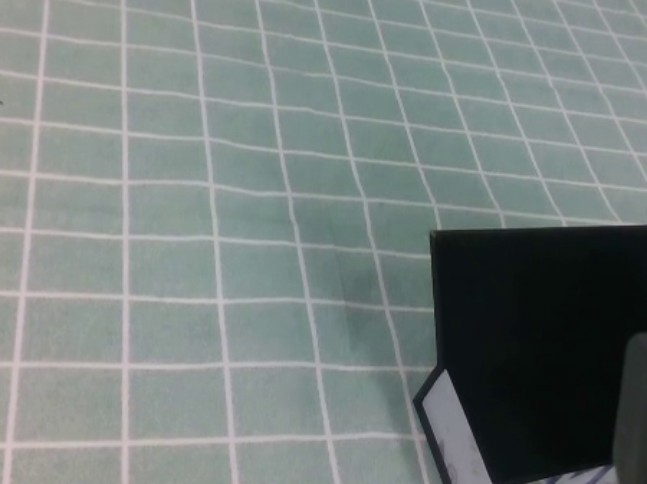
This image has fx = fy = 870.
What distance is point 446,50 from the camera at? 682 millimetres.
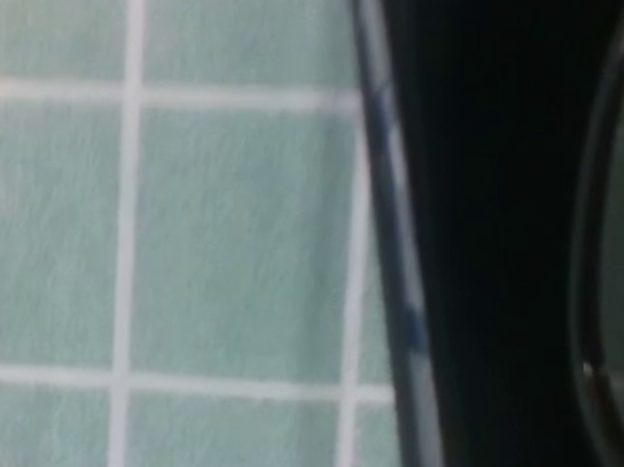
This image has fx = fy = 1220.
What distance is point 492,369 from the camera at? 198 millimetres.
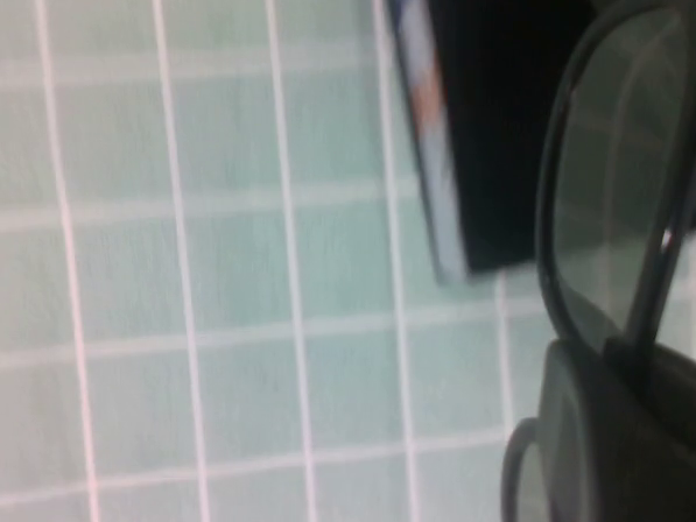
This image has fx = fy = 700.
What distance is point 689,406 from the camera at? 85 millimetres.
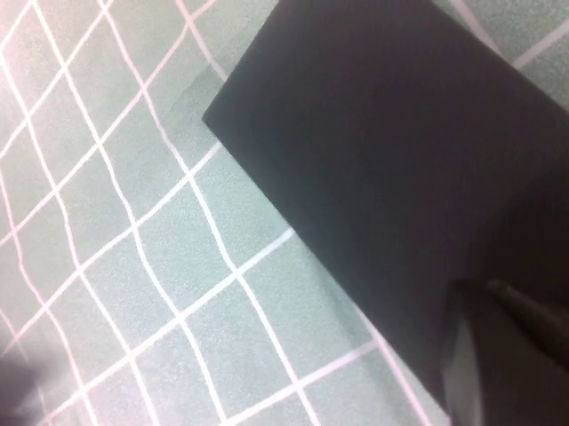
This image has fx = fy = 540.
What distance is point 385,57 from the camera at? 162 millimetres.
